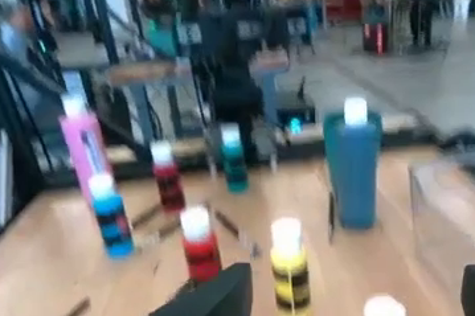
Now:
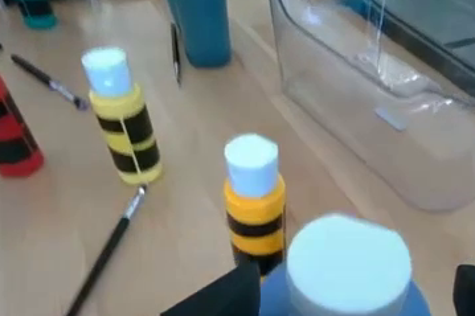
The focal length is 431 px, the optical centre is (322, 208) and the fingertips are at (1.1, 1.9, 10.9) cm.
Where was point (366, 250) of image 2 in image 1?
out of view
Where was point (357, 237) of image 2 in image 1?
out of view
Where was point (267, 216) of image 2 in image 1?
out of view
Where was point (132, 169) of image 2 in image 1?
[289, 311]
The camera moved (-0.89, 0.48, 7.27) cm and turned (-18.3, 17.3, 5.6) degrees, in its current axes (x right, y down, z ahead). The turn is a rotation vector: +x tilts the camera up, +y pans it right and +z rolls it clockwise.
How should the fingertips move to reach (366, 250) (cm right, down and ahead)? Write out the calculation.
Match in image 1: out of view, so can't triangulate
Estimated depth ≈ 9.2 cm
Right of the camera = (x - centre x) × depth / focal length = (366 - 322) × 9.2 / 431 = 0.9 cm
Down from the camera = (y - centre y) × depth / focal length = (250 - 208) × 9.2 / 431 = 0.9 cm
Offset = (right, down, depth) - fingertips = (0.9, 0.9, 9.2) - (1.1, 1.9, 10.9) = (-0.2, -1.0, -1.7) cm
Is that point where the fingertips would close? maybe
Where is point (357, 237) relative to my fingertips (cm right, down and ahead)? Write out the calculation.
Match in image 1: out of view, so can't triangulate
Estimated depth ≈ 9.5 cm
Right of the camera = (x - centre x) × depth / focal length = (357 - 322) × 9.5 / 431 = 0.8 cm
Down from the camera = (y - centre y) × depth / focal length = (237 - 208) × 9.5 / 431 = 0.6 cm
Offset = (right, down, depth) - fingertips = (0.8, 0.6, 9.5) - (1.1, 1.9, 10.9) = (-0.3, -1.3, -1.4) cm
Is that point where the fingertips would close? maybe
